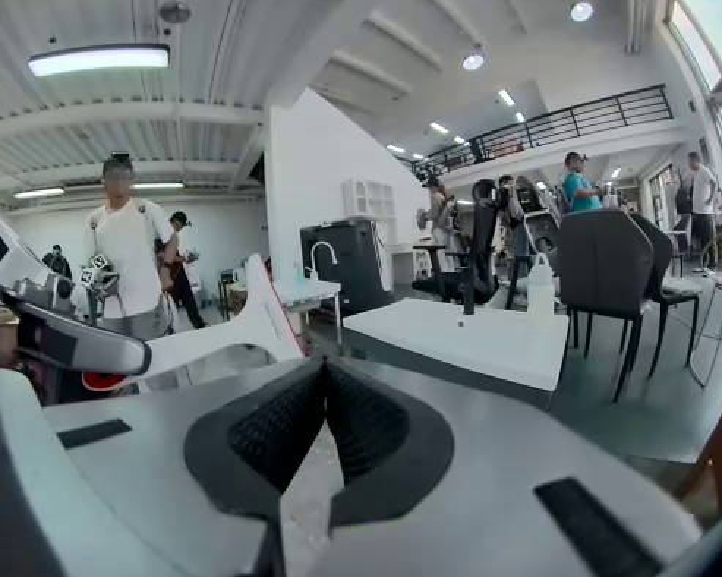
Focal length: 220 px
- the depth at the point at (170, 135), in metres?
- ~1.944 m
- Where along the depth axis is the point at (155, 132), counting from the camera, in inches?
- ~69.3 in
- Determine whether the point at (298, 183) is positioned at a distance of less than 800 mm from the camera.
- no
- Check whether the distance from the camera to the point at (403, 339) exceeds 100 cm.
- no
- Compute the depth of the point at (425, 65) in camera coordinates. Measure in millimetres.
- ~4628 mm
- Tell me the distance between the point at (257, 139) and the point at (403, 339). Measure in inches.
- ~121.8 in
